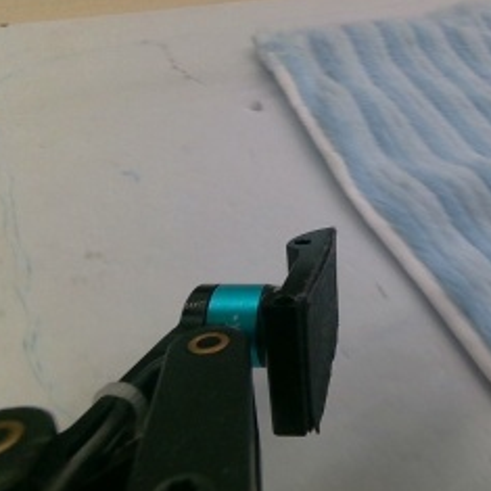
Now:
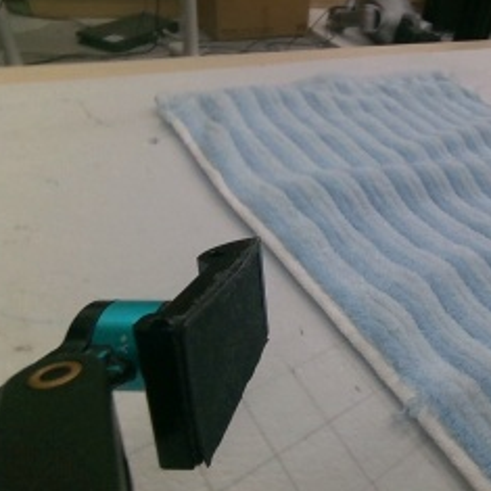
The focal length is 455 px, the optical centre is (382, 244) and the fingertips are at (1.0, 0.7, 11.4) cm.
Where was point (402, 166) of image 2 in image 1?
out of view
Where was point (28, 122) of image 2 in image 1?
[99, 75]
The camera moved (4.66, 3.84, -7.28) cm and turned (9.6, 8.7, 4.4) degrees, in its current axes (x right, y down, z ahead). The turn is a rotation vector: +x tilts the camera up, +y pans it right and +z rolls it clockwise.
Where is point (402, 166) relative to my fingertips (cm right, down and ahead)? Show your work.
Same point in image 1: out of view, so can't triangulate
Depth by eye: about 28.4 cm
Right of the camera = (x - centre x) * depth / focal length = (402 - 382) * 28.4 / 455 = 1.2 cm
Down from the camera = (y - centre y) * depth / focal length = (166 - 244) * 28.4 / 455 = -4.9 cm
Offset = (right, down, depth) - fingertips = (1.2, -4.9, 28.4) - (1.0, 0.7, 11.4) = (0.2, -5.6, 17.0) cm
Between the fingers? no
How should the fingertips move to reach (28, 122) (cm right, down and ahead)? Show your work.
Same point in image 1: (99, 75)
Lens distortion: small
Corrected for the turn = (99, 75) rotated by (-9.6, -8.7, -4.4) degrees = (-2, 169)
Parallax in y = 169 - 122 = 47 px
Pixels from centre = 169 - 244 = -75 px
Depth = (focal length * move down - pixels from centre * move ahead) / parallax = (455 * 3.84 - (-75) * (-7.28)) / 47 = (1747.2 - 546) / 47 = 1201.2 / 47 = 25.6 cm
Right of the camera: about -20.2 cm
Down from the camera: about -6.9 cm
Offset = (right, down, depth) - fingertips = (-20.2, -6.9, 25.6) - (1.0, 0.7, 11.4) = (-21.2, -7.6, 14.2) cm
Between the fingers? no
